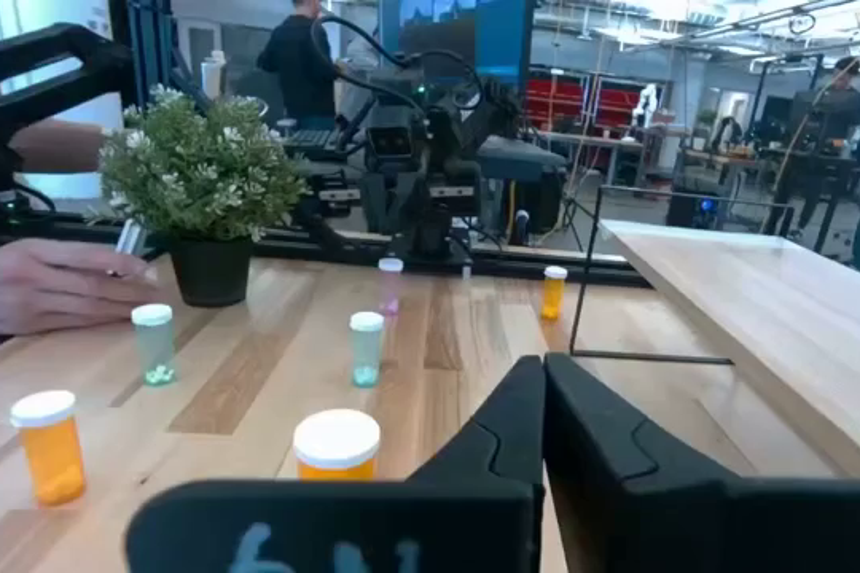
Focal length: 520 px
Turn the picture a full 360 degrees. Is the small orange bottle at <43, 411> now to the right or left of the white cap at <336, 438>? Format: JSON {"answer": "left"}
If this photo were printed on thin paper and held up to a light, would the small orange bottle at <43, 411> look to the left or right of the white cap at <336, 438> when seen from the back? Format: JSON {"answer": "right"}
